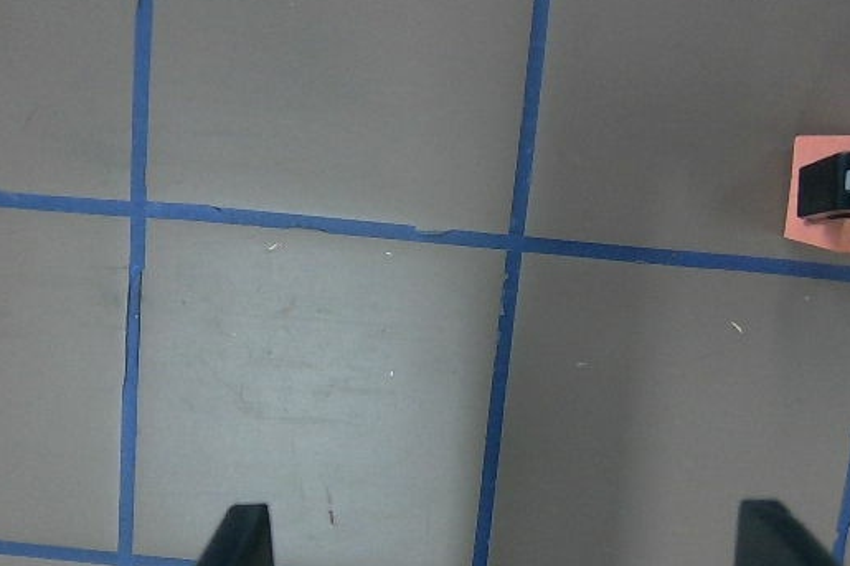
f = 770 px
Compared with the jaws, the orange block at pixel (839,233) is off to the right.
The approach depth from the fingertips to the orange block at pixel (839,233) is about 0.280 metres.
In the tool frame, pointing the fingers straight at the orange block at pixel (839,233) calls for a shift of 0.196 metres to the right and 0.035 metres up.
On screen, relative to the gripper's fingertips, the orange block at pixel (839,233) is higher.
